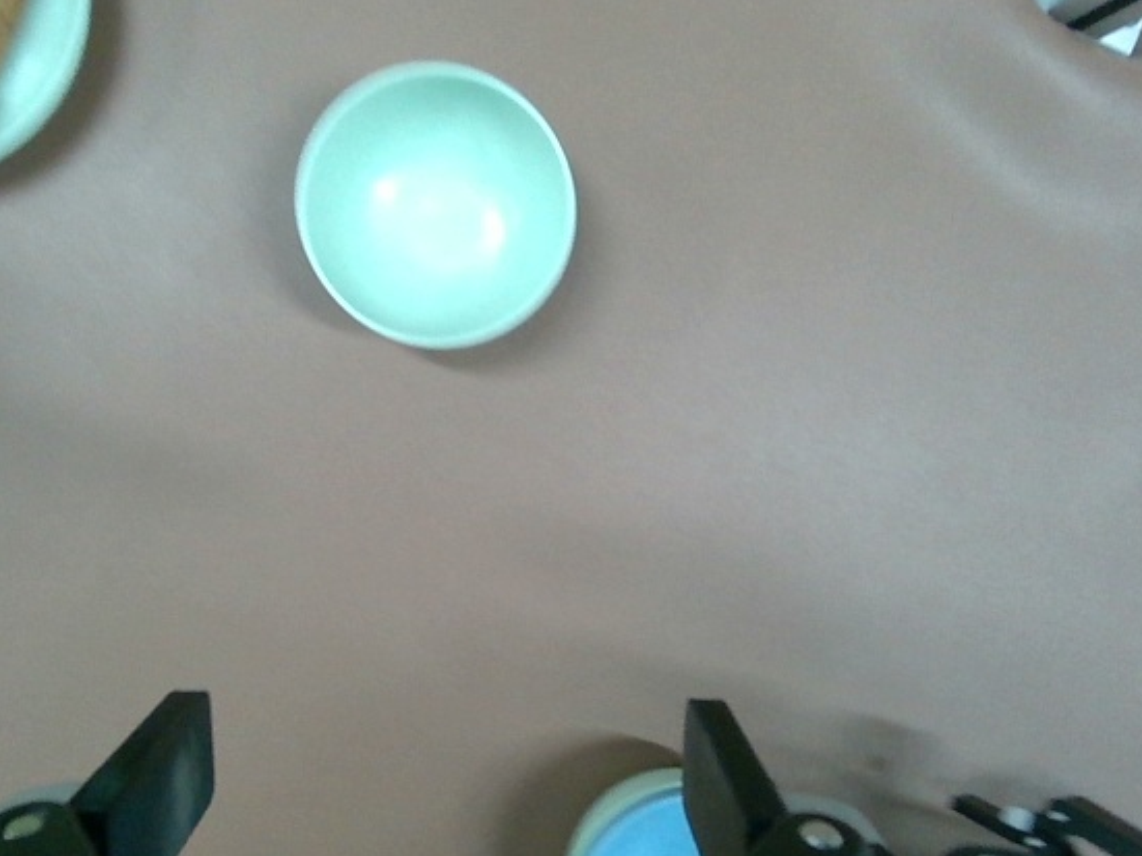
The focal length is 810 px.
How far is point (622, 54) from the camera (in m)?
0.446
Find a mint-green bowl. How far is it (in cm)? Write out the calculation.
Position in the image: (436, 195)
Opposite edges: (435, 63), (435, 347)
Span in pixels = 347 - 63 = 284 px
Physical span ≈ 13.7 cm
Distance = focal length · physical span / span in pixels = 810 · 13.7 / 284 = 39.1 cm
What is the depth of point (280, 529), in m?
0.450
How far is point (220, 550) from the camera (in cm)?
44.8
